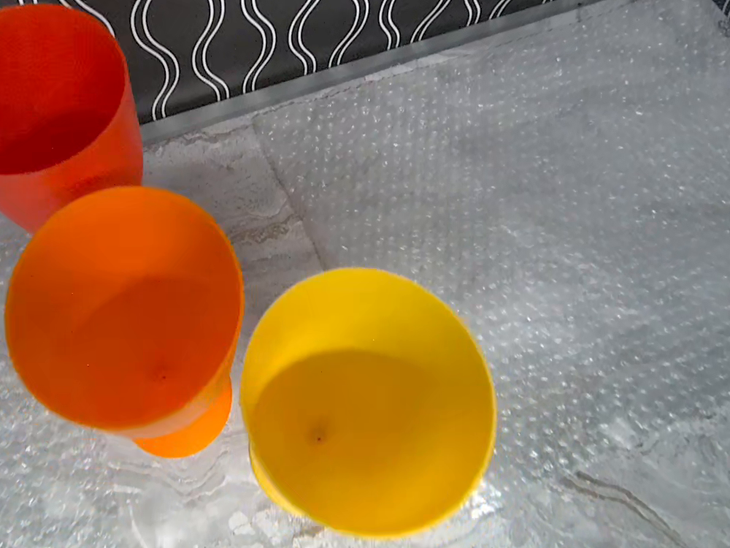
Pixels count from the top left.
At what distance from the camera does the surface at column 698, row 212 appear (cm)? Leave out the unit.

44.2

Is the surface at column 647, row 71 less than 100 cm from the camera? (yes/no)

Yes.

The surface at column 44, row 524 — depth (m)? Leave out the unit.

0.247

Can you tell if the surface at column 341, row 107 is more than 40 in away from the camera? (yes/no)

No.

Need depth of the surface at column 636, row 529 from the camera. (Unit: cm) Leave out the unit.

33.6

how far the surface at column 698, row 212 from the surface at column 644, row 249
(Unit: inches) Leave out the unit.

2.2

